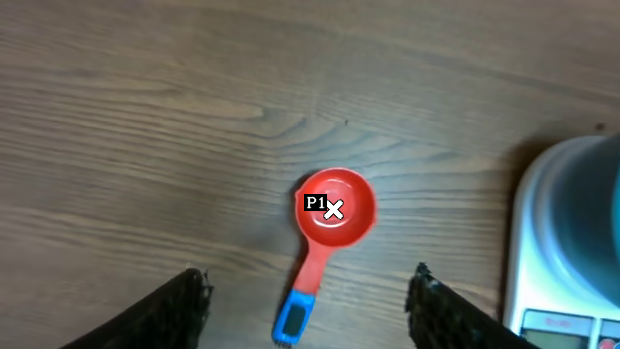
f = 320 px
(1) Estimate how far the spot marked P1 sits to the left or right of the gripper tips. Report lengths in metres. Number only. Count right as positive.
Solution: +0.019
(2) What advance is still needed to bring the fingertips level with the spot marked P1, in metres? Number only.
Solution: 0.155
